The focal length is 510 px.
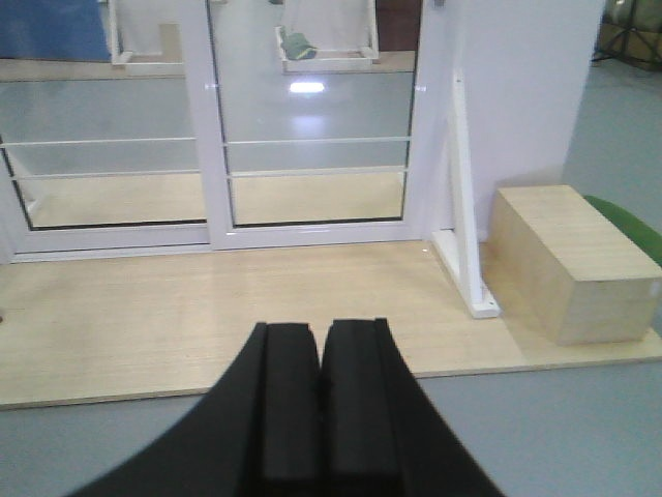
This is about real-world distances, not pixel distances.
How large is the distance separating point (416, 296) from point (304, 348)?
1.416 m

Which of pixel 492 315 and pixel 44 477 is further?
pixel 492 315

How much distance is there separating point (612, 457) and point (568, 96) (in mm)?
986

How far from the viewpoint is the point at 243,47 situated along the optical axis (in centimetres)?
137.3

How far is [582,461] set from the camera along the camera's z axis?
107.6 cm

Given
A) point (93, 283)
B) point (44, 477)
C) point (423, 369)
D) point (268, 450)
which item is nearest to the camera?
point (268, 450)

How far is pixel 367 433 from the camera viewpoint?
0.091 m

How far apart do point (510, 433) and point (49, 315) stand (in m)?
1.216

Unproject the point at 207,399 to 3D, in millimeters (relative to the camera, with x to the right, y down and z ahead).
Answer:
(-22, 33, 98)

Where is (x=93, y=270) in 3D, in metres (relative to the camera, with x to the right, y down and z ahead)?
(-0.702, 0.130, 1.593)

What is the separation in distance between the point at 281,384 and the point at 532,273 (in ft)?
4.819

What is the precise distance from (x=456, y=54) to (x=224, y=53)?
644 mm

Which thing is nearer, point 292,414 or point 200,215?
point 292,414

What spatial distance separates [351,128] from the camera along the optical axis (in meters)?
1.539

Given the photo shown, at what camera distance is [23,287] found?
5.016ft

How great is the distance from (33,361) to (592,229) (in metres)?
1.501

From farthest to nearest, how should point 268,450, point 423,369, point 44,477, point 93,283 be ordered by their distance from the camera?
point 93,283, point 423,369, point 44,477, point 268,450

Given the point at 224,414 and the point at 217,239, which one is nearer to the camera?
the point at 224,414

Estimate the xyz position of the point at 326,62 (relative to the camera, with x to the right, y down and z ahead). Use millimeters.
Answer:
(16, -463, 1431)

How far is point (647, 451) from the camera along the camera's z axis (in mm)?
1091

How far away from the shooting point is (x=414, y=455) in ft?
0.275

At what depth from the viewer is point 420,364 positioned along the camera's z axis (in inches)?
50.13

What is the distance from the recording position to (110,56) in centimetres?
138.6
